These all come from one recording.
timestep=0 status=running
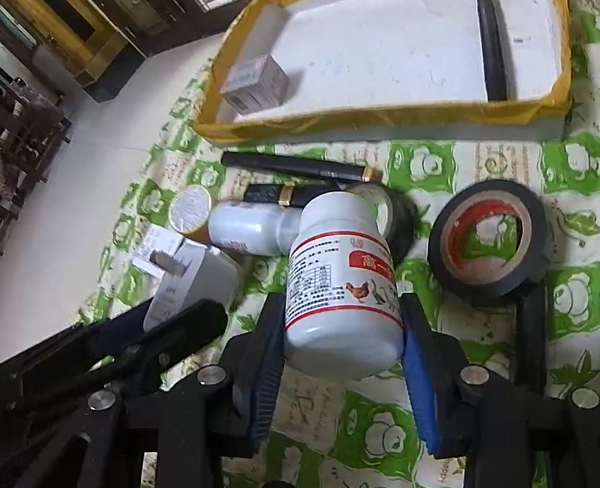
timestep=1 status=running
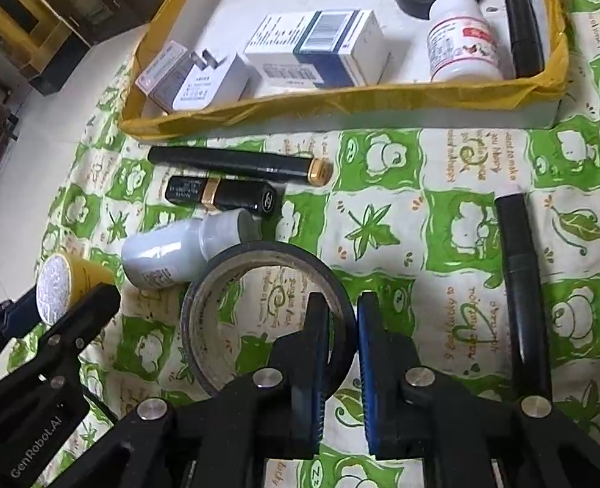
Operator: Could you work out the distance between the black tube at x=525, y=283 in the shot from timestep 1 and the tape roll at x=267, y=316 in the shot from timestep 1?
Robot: 0.117 m
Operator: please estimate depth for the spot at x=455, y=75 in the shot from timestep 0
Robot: 0.222 m
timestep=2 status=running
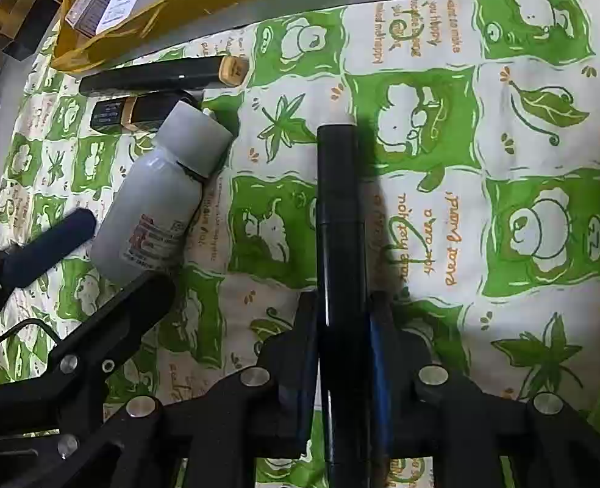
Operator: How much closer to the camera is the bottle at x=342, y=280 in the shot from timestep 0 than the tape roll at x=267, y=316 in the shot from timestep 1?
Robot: 0.077 m
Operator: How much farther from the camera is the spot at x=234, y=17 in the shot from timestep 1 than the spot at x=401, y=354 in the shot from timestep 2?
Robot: 0.196 m
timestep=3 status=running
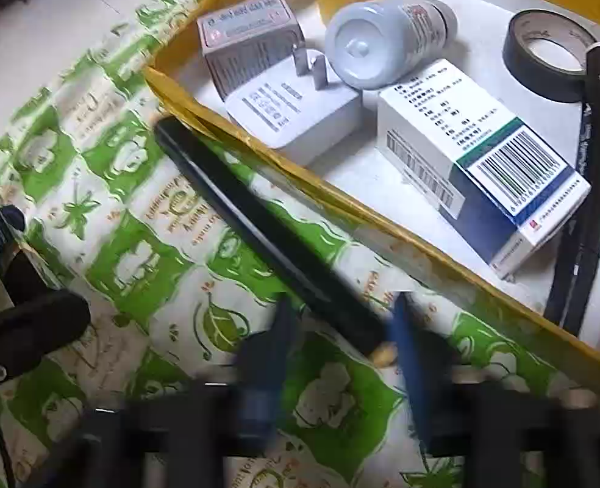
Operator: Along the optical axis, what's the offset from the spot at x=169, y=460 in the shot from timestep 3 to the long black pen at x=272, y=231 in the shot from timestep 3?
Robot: 0.078 m
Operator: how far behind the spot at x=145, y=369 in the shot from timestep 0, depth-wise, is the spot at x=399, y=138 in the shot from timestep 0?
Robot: 0.100 m
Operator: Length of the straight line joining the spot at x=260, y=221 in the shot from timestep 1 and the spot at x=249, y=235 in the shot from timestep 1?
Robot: 0.015 m
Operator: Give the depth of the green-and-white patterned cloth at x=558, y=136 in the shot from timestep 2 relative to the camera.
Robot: 0.090 m
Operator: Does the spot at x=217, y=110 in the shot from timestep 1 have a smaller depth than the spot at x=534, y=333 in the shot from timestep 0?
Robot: no
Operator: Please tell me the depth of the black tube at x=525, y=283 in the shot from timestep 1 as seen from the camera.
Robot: 0.119 m
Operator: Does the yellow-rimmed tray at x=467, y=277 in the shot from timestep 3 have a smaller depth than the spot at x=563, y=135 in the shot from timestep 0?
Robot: yes
